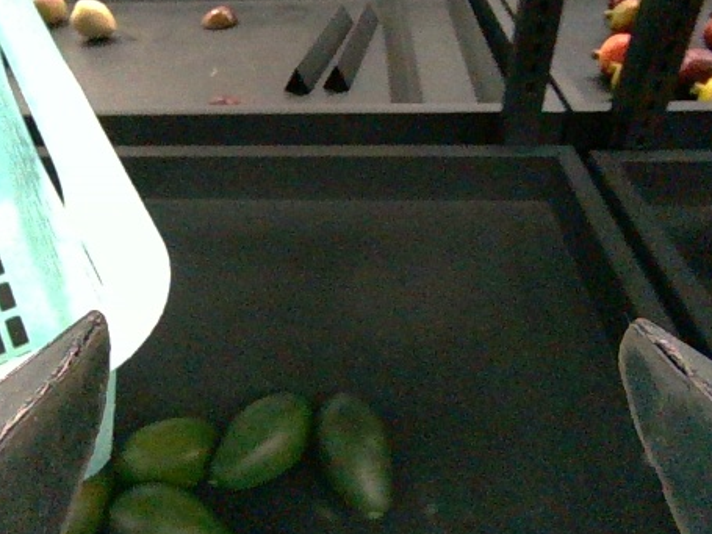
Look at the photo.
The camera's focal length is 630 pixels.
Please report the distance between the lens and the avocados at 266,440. 47.6 centimeters
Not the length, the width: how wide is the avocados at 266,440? 6.0 centimeters
